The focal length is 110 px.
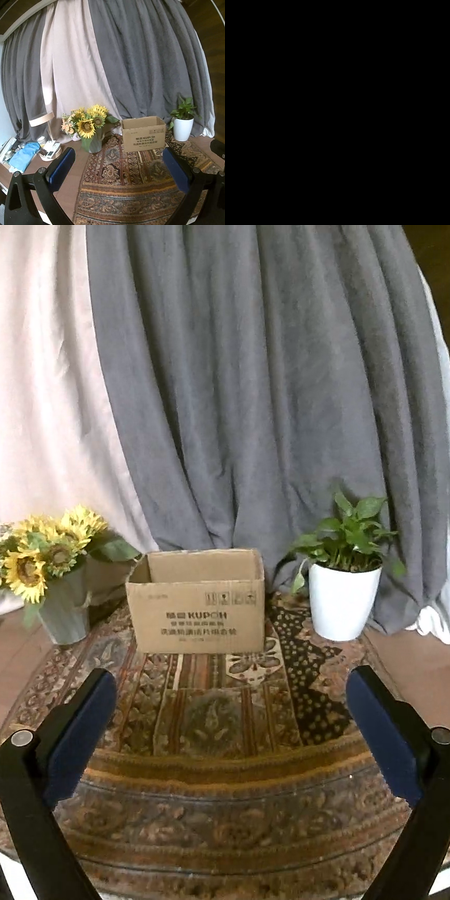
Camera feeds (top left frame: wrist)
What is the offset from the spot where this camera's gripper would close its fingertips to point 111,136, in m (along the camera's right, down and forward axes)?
(-0.012, 0.127, 0.616)

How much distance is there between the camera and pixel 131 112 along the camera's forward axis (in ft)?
2.237

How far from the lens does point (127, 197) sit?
0.963 ft

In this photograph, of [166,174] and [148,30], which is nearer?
[166,174]

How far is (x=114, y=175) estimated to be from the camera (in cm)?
41.3

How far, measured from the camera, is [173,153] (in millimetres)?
82

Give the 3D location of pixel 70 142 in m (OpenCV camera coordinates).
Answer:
(-0.328, 0.230, 0.756)

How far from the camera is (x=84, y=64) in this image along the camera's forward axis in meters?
0.595

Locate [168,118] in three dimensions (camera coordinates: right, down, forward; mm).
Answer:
(411, 43, 710)

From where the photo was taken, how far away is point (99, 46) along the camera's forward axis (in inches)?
23.68

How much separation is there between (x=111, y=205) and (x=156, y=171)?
244 mm

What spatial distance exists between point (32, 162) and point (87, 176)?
45.8cm

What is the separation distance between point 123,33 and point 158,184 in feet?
2.594

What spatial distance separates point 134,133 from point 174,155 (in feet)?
1.455

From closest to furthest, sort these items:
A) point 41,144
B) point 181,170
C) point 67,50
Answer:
1. point 181,170
2. point 67,50
3. point 41,144

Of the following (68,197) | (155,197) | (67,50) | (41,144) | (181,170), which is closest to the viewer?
(181,170)

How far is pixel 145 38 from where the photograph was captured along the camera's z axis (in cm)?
50.6

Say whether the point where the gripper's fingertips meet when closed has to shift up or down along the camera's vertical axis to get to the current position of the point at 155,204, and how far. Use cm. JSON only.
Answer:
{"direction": "down", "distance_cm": 27.0}

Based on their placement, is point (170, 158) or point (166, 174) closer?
point (170, 158)

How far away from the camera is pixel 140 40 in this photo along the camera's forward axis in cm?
54.2

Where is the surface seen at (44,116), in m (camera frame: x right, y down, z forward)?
(-0.379, 0.018, 0.504)

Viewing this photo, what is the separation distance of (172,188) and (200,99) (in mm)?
506

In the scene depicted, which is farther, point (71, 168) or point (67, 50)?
point (67, 50)

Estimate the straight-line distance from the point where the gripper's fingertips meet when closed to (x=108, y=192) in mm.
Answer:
334

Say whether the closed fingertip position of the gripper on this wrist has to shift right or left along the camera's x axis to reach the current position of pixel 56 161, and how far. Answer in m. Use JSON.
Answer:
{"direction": "left", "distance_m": 0.058}

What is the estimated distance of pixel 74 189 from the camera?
344 mm

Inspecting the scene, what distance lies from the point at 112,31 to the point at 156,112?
0.579 m
